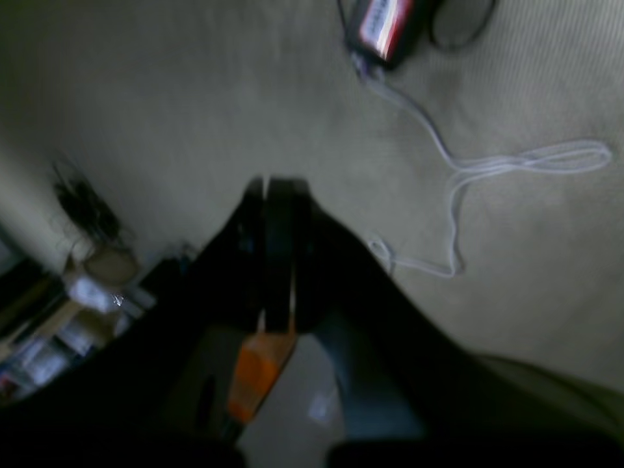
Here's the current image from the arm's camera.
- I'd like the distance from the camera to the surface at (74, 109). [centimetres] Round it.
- Its depth is about 114 centimetres.
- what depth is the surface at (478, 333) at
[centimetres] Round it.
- Looks like 94 centimetres.
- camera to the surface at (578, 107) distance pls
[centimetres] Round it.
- 51 centimetres, roughly.
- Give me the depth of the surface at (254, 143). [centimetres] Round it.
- 85 centimetres, roughly.
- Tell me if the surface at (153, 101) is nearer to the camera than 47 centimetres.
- No.
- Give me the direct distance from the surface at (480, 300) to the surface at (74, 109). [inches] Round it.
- About 53 inches.
